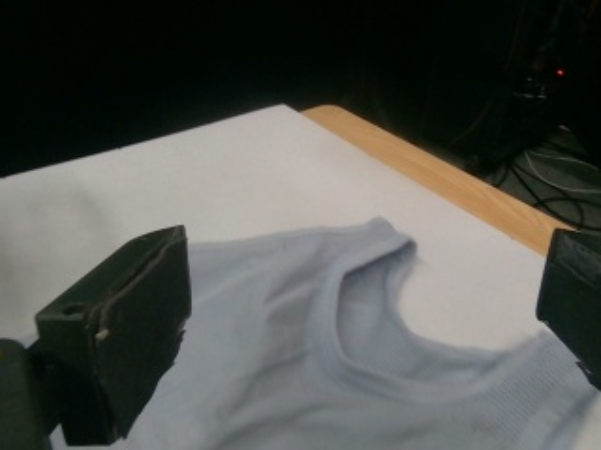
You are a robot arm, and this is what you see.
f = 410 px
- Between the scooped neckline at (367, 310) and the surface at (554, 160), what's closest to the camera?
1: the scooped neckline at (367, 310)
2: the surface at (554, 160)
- 1: the scooped neckline at (367, 310)
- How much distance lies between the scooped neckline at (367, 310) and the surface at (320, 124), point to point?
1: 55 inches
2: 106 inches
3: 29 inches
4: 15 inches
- 4: 15 inches
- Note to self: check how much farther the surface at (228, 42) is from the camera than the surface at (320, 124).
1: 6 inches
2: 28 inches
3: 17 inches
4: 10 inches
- 3: 17 inches
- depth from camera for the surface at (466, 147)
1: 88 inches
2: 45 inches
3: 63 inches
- 3: 63 inches
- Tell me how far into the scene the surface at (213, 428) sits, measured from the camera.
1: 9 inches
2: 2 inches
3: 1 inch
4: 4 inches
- 1: 9 inches
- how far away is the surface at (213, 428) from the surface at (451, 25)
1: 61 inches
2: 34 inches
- 1: 61 inches
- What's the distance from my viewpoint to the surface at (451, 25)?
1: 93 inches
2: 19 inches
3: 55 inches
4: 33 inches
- 3: 55 inches
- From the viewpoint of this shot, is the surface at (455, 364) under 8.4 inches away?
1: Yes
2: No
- 2: No
